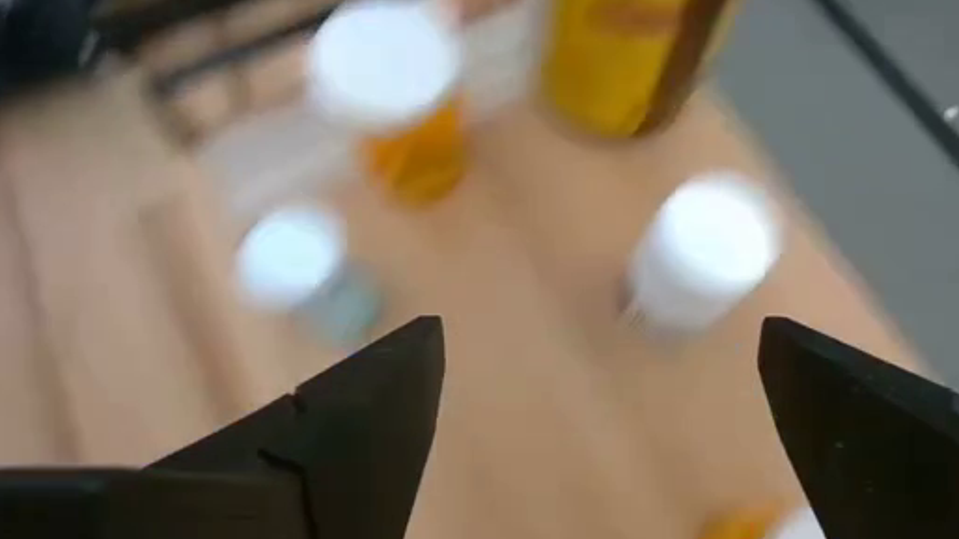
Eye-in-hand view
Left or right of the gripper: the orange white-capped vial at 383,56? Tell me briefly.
Left, as far as I can tell.
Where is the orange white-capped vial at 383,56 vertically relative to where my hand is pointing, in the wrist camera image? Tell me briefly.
Move 42 mm up.
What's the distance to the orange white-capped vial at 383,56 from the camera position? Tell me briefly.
The depth is 179 mm.
